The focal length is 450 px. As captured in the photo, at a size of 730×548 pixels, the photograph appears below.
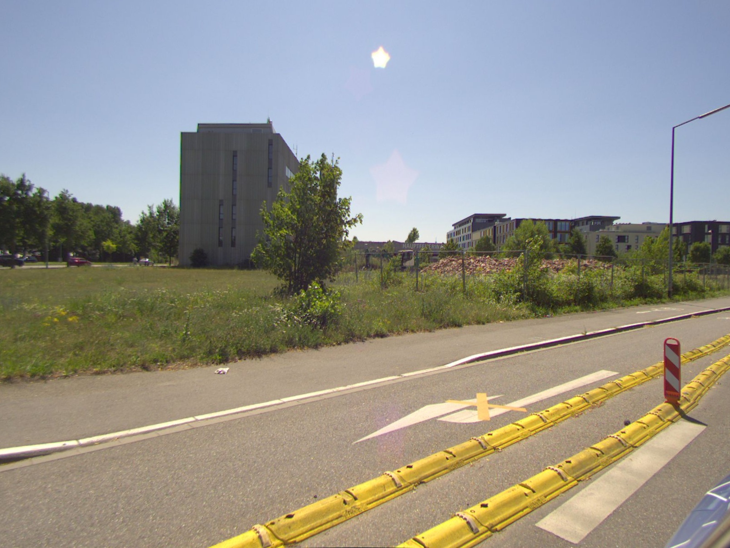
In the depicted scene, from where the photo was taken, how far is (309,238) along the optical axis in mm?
16024

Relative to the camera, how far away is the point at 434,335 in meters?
9.48

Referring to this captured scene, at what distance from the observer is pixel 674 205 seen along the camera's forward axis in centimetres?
2227

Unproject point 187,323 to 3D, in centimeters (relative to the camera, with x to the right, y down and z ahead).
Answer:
(-315, 84, 799)

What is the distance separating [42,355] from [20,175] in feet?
189

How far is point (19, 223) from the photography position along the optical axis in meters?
51.6

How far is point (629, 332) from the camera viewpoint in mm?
11363

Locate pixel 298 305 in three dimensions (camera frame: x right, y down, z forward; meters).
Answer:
(-1.35, 0.62, 9.17)

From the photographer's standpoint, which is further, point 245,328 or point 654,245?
point 654,245

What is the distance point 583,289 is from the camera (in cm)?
1693

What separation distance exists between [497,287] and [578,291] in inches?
140

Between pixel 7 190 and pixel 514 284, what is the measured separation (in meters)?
57.3

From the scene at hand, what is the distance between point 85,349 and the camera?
21.8 ft

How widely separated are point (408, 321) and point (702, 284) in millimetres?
25705

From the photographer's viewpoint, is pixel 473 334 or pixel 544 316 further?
pixel 544 316

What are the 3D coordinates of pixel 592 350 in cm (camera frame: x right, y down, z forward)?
(425, 138, 854)

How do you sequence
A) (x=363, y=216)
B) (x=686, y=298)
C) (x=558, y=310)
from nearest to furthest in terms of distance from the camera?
(x=558, y=310) → (x=363, y=216) → (x=686, y=298)

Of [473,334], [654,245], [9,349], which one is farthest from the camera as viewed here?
[654,245]

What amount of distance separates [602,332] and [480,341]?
4.06 metres

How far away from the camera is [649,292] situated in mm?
21080

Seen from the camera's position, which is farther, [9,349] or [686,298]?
[686,298]

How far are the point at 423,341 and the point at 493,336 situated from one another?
177 cm

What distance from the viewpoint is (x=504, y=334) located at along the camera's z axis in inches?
391
